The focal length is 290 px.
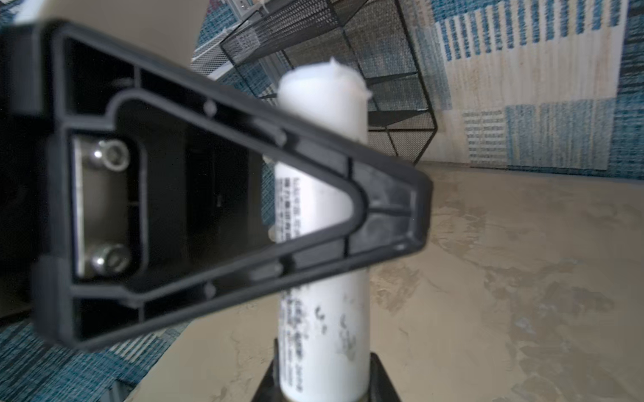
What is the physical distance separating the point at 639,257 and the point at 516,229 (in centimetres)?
12.5

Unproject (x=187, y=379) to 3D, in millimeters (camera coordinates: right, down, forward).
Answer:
(-252, 316, 529)

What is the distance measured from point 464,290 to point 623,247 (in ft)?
0.60

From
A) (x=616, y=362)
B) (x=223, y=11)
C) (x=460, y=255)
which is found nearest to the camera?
(x=616, y=362)

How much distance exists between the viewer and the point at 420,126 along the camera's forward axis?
1.851 ft

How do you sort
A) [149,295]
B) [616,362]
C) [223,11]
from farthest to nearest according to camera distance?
[223,11], [616,362], [149,295]

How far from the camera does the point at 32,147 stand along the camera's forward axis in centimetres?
6.1

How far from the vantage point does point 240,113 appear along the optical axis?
6.2 centimetres

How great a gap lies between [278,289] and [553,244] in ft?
1.49

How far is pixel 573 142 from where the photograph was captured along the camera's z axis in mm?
432

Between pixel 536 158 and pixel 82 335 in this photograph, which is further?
pixel 536 158

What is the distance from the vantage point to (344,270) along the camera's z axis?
0.06m

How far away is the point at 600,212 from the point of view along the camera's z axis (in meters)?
0.38

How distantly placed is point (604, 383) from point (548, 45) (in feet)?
1.23

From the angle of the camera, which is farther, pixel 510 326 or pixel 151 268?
pixel 510 326

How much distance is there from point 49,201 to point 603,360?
0.43m

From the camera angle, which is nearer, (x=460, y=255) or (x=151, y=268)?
(x=151, y=268)

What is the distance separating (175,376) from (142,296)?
2.062 ft

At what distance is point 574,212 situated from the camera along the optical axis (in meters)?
0.40

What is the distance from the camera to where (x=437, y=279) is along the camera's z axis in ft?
1.40

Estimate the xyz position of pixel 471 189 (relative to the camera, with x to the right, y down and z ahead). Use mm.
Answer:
(269, -19, 514)

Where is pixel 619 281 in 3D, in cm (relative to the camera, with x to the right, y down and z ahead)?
(33.6, 8.6, 31.7)

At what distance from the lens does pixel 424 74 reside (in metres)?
0.52
